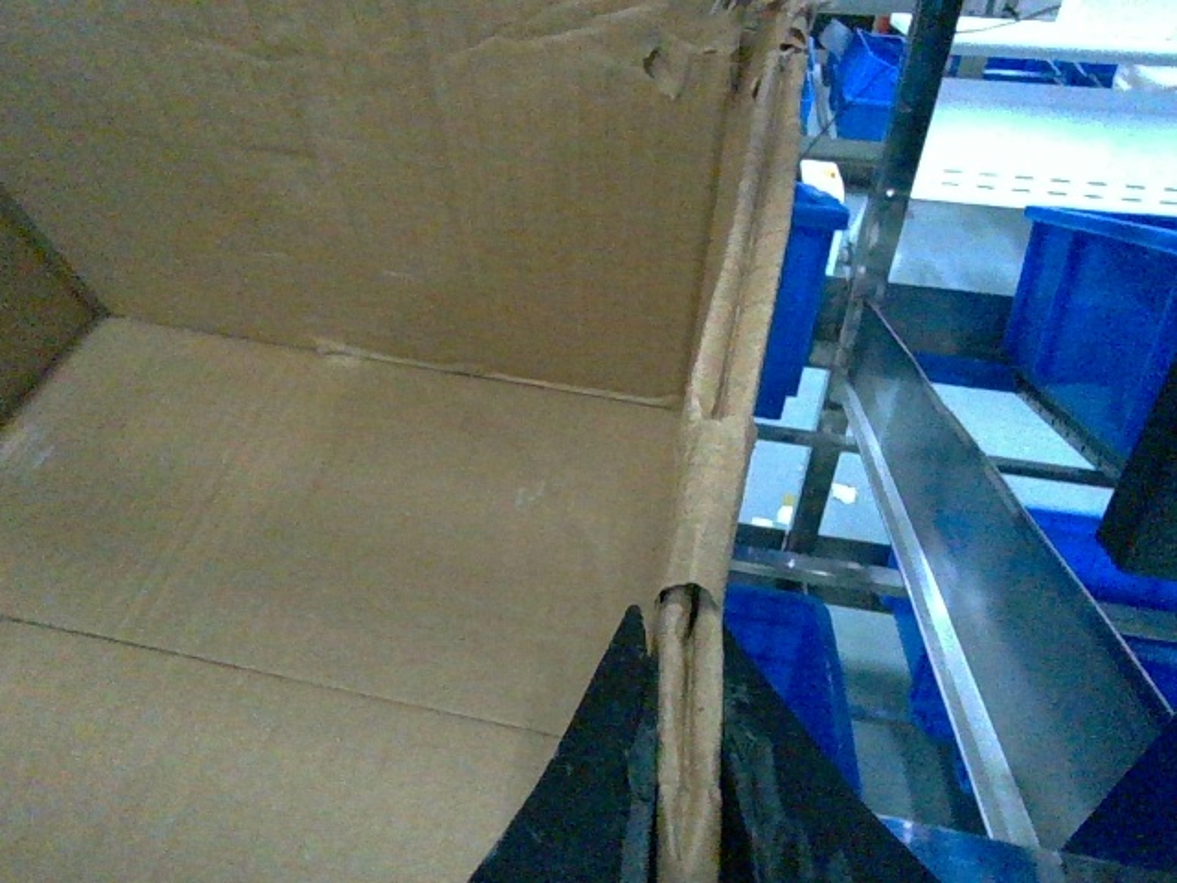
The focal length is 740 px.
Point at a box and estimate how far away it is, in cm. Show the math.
Position in the image: (1093, 321)
Endpoints: (1083, 428), (1101, 214)
Size in pixels = sqrt((1101 - 1083)^2 + (428 - 214)^2) = 215 px
True size: about 20.6 cm
Distance = focal length * true size / size in pixels = 740 * 20.6 / 215 = 70.9 cm
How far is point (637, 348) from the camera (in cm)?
28.8
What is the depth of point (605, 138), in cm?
21.1
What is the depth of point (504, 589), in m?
0.273
